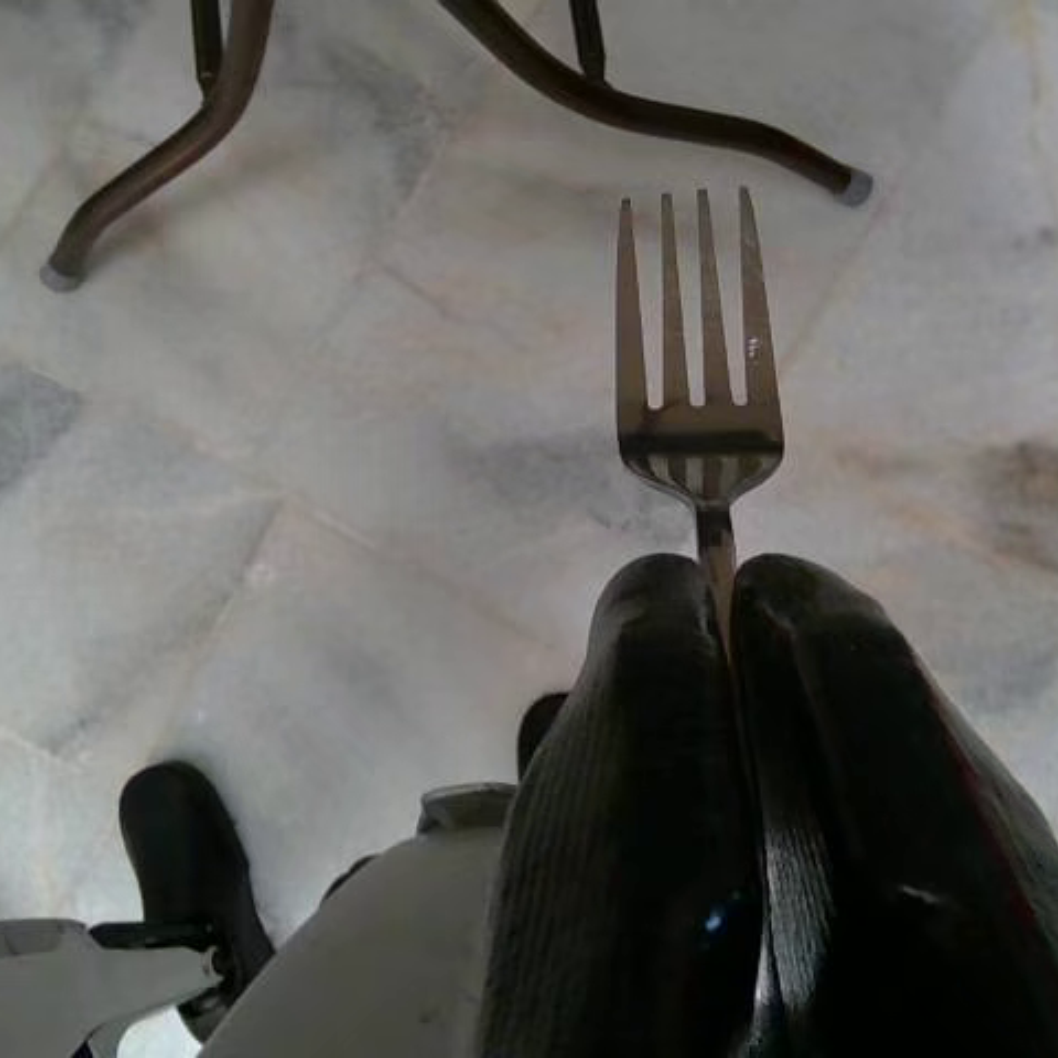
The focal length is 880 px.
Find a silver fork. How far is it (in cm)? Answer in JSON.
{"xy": [715, 450], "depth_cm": 12.1}
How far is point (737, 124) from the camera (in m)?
0.600
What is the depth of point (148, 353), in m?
0.698
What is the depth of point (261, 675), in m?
0.656
